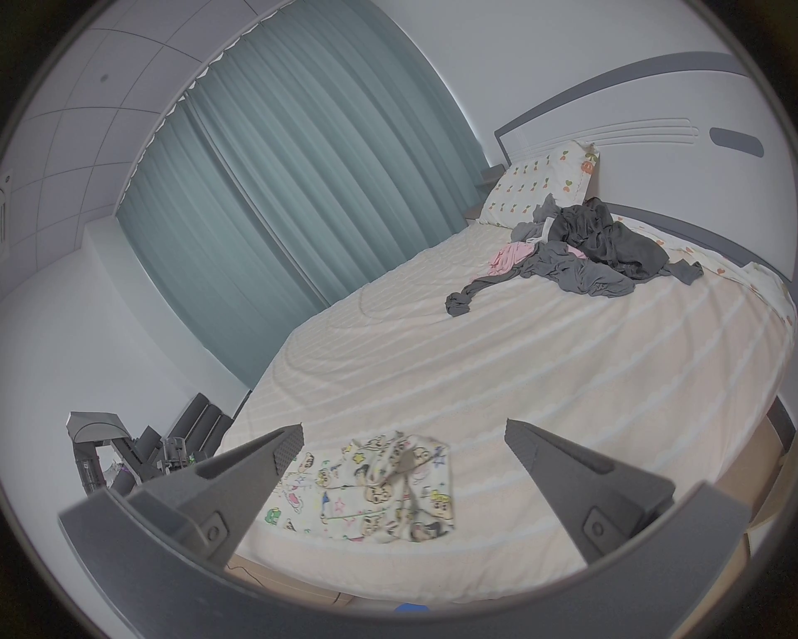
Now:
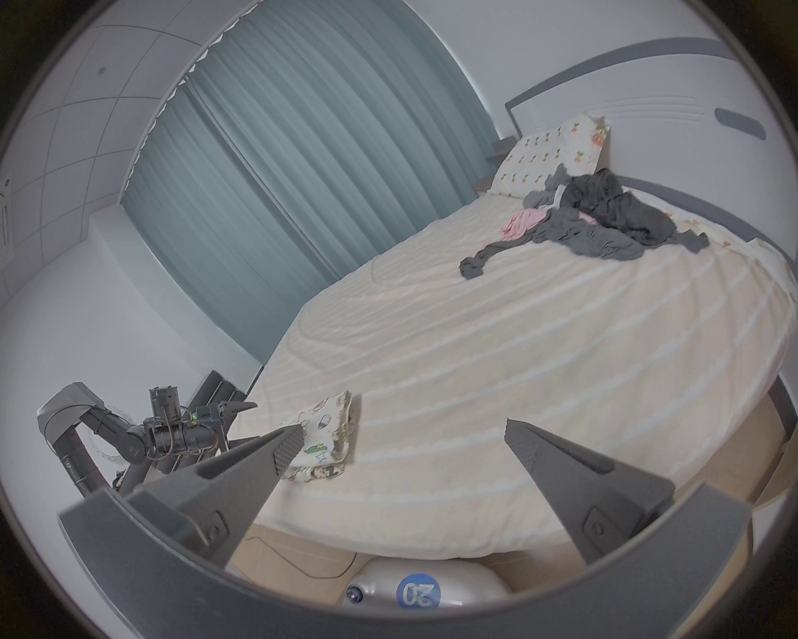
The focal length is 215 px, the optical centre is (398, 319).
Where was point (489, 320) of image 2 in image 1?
[474, 363]
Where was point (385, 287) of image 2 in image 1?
[371, 319]
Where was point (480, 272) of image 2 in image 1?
[466, 309]
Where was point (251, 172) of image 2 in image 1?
[244, 195]
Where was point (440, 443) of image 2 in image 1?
[419, 496]
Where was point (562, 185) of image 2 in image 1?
[551, 217]
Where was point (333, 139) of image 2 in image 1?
[325, 166]
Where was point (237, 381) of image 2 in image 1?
[223, 405]
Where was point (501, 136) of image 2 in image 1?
[491, 164]
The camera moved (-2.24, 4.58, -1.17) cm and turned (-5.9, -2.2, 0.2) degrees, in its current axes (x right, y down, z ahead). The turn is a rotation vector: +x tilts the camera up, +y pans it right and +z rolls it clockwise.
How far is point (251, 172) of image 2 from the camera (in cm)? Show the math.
Same point in image 1: (244, 195)
Lens distortion: too large to triangulate
Depth by eye ≈ 127.3 cm
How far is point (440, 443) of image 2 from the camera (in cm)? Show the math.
Same point in image 1: (419, 496)
Lens distortion: too large to triangulate
Depth by eye ≈ 31.3 cm
